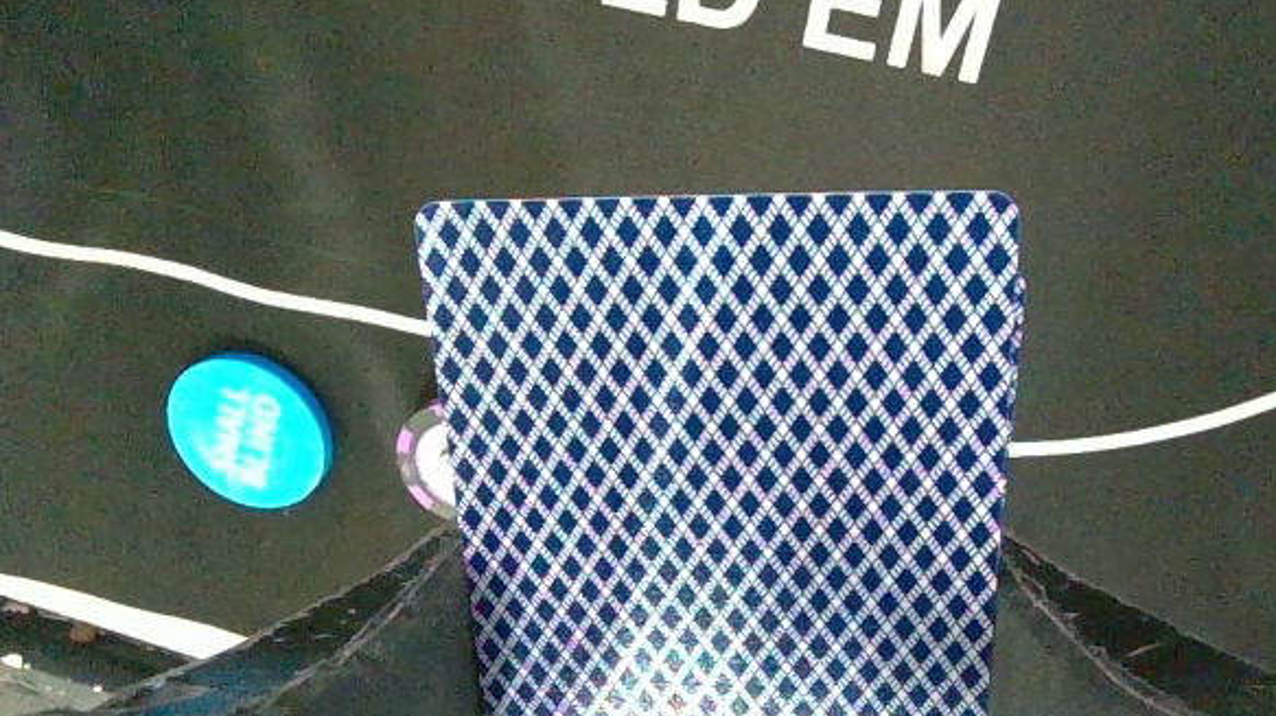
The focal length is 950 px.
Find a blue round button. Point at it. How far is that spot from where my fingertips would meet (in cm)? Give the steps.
Where the fingertips would meet: pixel (721, 513), depth ≈ 14.9 cm
Blue round button: pixel (250, 430), depth ≈ 28.1 cm
Ahead = object depth - fingertip depth = 28.1 - 14.9 = 13.2 cm
Right of the fingertips ≈ -14.2 cm
Down from the fingertips ≈ -0.9 cm
Distance = √(ahead² + right² + down²) = √(13.2² + (-14.2)² + (-0.9)²) = 19.4 cm
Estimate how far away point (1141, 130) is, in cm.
21.8
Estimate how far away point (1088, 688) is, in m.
0.079
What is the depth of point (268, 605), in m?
0.317
